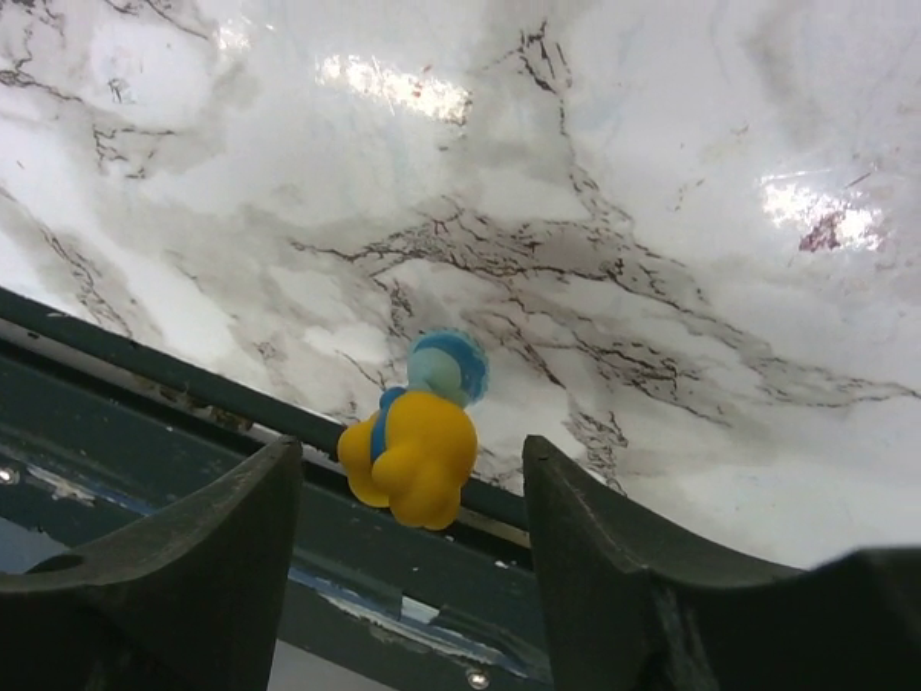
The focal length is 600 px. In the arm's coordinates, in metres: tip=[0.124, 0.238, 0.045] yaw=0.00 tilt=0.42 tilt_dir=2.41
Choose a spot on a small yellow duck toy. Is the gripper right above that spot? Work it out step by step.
Small yellow duck toy: pixel (409, 457)
Spot straight below the gripper: (410, 449)
Error right in the picture ≈ 0.005 m
Error up in the picture ≈ 0.012 m
Picture right, in the arm's axes = (cos(yaw), sin(yaw)) = (cos(0.00), sin(0.00)) = (1.000, 0.000)
Picture up, in the arm's axes = (-sin(yaw), cos(yaw)) = (0.000, 1.000)
Move = error right * picture right + error up * picture up = 0.005 * (1.000, 0.000) + 0.012 * (0.000, 1.000) = (0.005, 0.012) m
Goal = tip + move = (0.124, 0.238) + (0.005, 0.012) = (0.129, 0.250) m
Length of the move = sqrt(0.005^2 + 0.012^2) = 0.013 m
Lined up (within 0.02 m)? 0.013 < 0.02, so yes
